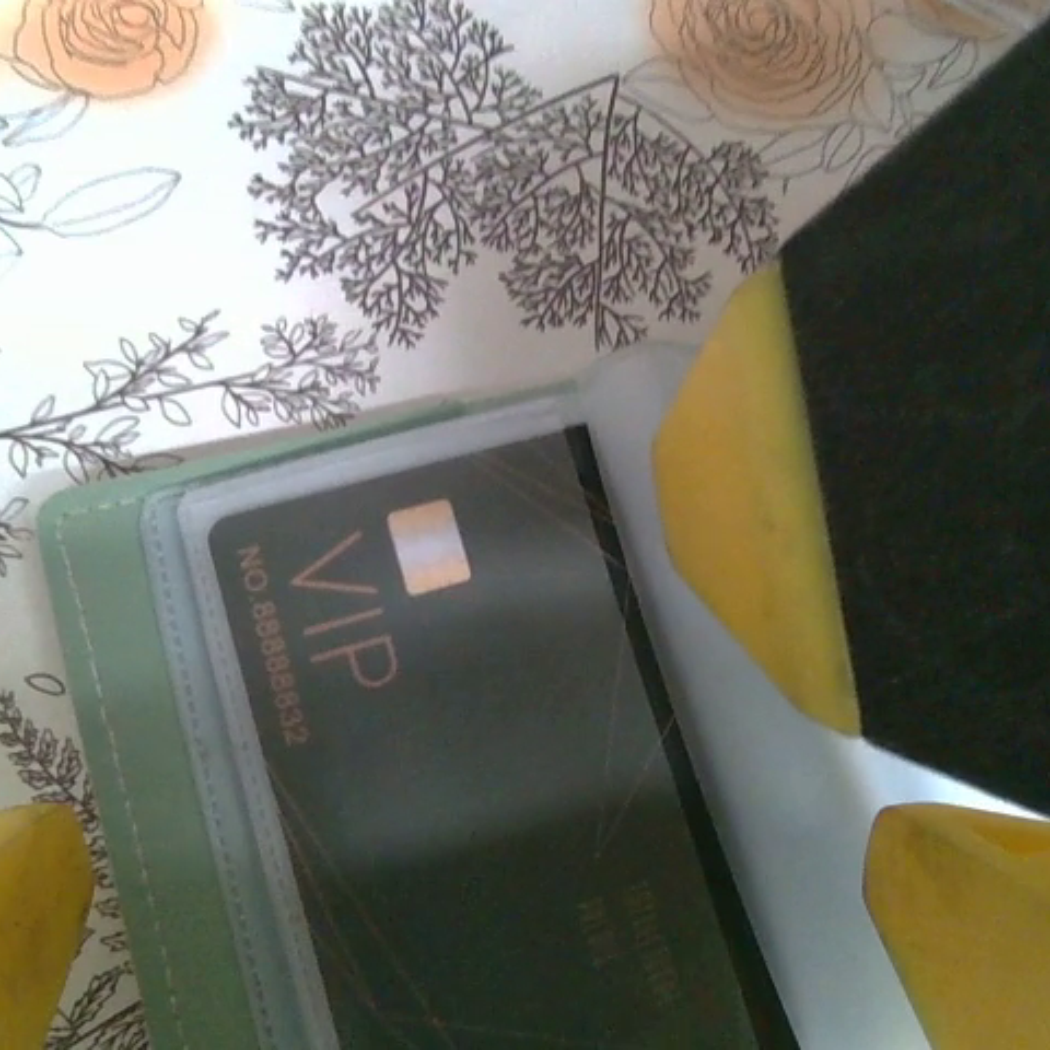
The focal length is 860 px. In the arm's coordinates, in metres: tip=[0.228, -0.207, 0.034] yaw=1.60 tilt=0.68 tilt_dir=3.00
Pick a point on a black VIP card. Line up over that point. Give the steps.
Black VIP card: at (442, 744)
Going straight down, the gripper lands at: (496, 825)
Error right in the image ≈ -0.007 m
Error up in the image ≈ 0.010 m
Image right, in the arm's axes = (cos(yaw), sin(yaw)) = (cos(1.60), sin(1.60)) = (-0.029, 1.000)
Image up, in the arm's axes = (-sin(yaw), cos(yaw)) = (-1.000, -0.029)
Move = error right × image right + error up × image up = -0.007 × (-0.029, 1.000) + 0.010 × (-1.000, -0.029) = (-0.010, -0.007) m
Target = tip + move = (0.228, -0.207) + (-0.010, -0.007) = (0.218, -0.214) m
Distance to move = √((-0.010)² + (-0.007)²) = 0.012 m
Lined up already (within 0.02 m)? 0.012 < 0.02, so yes
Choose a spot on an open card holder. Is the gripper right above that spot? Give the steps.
Open card holder: at (90, 657)
Going straight down, the gripper lands at: (496, 825)
Error right in the image ≈ -0.051 m
Error up in the image ≈ 0.022 m
Image right, in the arm's axes = (cos(yaw), sin(yaw)) = (cos(1.60), sin(1.60)) = (-0.029, 1.000)
Image up, in the arm's axes = (-sin(yaw), cos(yaw)) = (-1.000, -0.029)
Move = error right × image right + error up × image up = -0.051 × (-0.029, 1.000) + 0.022 × (-1.000, -0.029) = (-0.021, -0.052) m
Target = tip + move = (0.228, -0.207) + (-0.021, -0.052) = (0.207, -0.259) m
Distance to move = √((-0.021)² + (-0.052)²) = 0.056 m
Lined up (within 0.02 m)? 0.056 ≥ 0.02, so no
